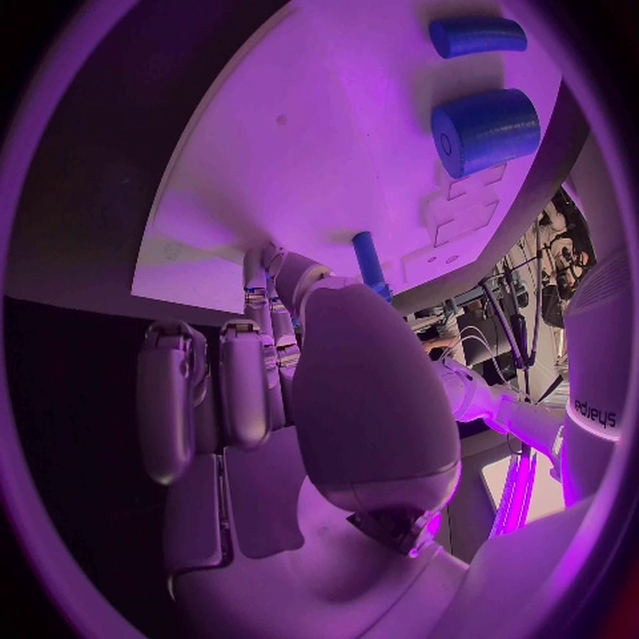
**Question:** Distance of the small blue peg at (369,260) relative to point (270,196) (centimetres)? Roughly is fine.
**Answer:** It comes to 8 cm.

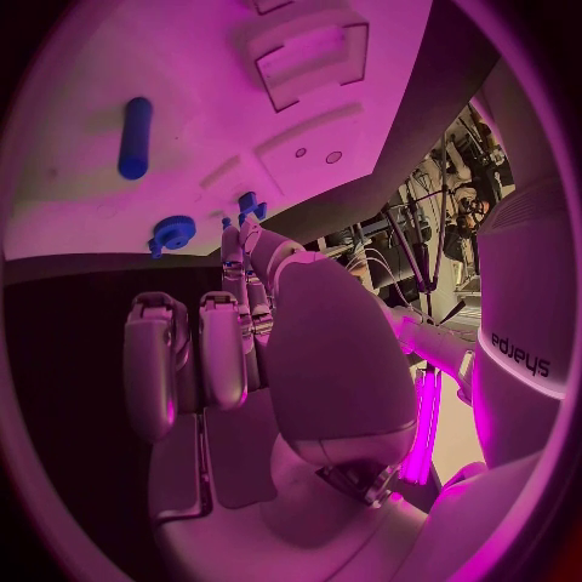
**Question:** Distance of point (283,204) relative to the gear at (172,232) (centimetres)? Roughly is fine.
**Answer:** It comes to 18 cm.

